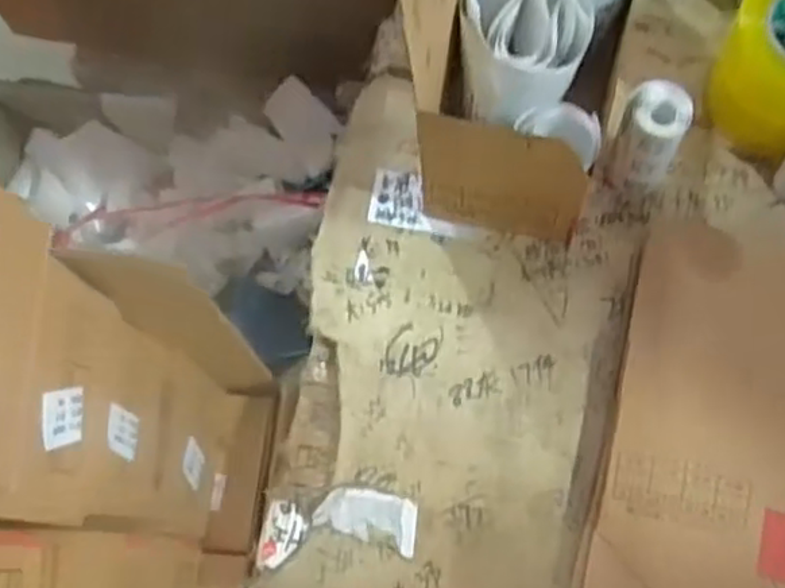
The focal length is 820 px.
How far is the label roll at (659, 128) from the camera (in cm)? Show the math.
Endpoints: (669, 80), (636, 187)
Real size ≈ 8.9 cm
Size in pixels = sqrt((669 - 636)^2 + (187 - 80)^2) = 112 px
Depth = focal length * real size / size in pixels = 820 * 8.9 / 112 = 65.2 cm
